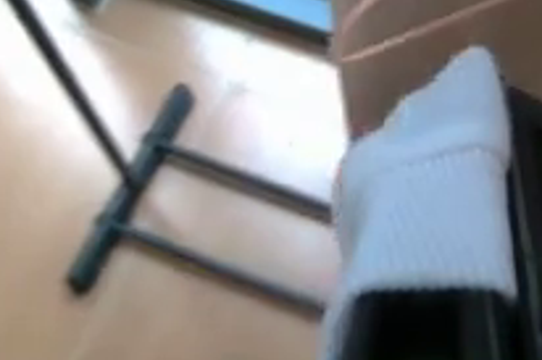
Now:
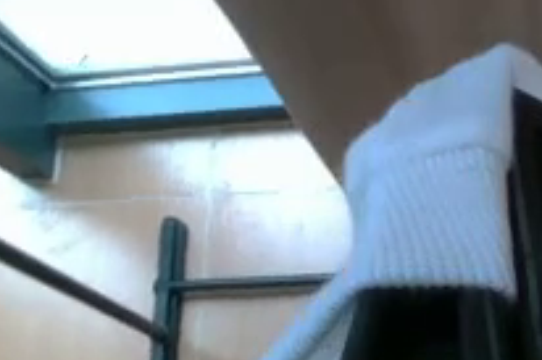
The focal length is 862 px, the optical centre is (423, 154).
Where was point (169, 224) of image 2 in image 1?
[179, 90]
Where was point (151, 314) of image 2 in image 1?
[130, 158]
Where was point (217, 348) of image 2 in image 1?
[176, 214]
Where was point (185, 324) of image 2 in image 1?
[156, 181]
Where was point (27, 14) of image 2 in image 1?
out of view
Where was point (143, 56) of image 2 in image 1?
out of view
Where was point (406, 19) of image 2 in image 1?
out of view
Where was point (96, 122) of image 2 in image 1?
out of view
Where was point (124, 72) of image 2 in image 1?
out of view
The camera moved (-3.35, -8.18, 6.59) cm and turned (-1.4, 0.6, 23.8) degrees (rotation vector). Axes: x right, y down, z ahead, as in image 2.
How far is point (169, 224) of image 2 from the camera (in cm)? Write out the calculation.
Same point in image 1: (179, 90)
Lens distortion: small
With the camera's turn undone = (179, 90) rotated by (1.4, -0.6, -23.8) degrees = (160, 175)
Disparity in y = 175 - 224 = -49 px
Pixels from centre = 175 - 154 = 21 px
Depth = (focal length × move down - pixels from centre × move ahead) / disparity = (862 × (-8.18) - 21 × 6.59) / (-49) = (-7051.16 - 138.39) / (-49) = -7189.55 / (-49) = 146.7 cm
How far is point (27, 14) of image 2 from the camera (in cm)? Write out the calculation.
Same point in image 1: out of view, so can't triangulate
Depth by eye ≈ 139.2 cm
